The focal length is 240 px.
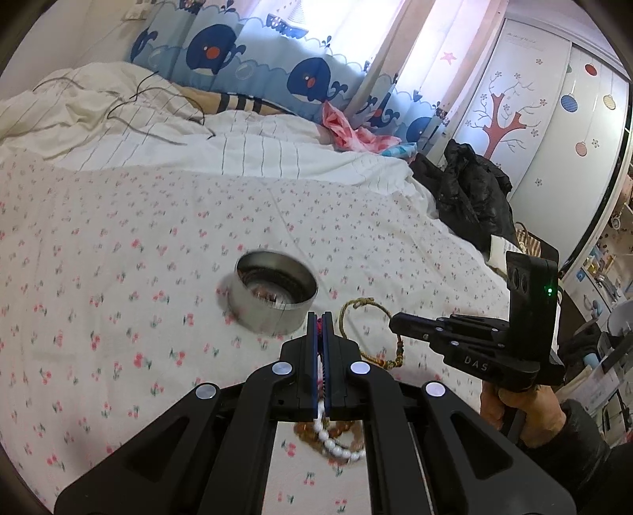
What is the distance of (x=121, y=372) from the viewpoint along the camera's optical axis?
0.14 m

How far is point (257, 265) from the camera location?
303 millimetres

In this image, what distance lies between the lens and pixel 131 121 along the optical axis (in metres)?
0.46

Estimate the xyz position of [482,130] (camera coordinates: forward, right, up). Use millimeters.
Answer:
(1260, 1200, 917)

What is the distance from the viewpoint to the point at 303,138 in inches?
35.15

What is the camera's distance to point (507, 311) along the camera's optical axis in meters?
0.51

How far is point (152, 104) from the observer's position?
55.3 centimetres

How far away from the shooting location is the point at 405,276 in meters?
0.44

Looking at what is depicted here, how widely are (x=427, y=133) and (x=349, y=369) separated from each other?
62.29 inches

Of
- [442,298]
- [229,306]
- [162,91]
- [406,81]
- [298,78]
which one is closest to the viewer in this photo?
[229,306]

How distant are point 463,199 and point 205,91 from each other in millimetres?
1087

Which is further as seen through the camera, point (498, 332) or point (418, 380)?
point (418, 380)

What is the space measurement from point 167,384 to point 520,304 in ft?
1.00

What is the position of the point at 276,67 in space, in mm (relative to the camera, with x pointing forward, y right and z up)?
(792, -160, 802)

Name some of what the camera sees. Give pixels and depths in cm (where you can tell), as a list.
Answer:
- rumpled cream duvet (99, 115)
- thin black cable (134, 99)
- bed (119, 246): 23.1 cm
- white wardrobe (554, 119)

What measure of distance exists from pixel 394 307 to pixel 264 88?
999 mm

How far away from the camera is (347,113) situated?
1.02 m

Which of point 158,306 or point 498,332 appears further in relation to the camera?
point 158,306
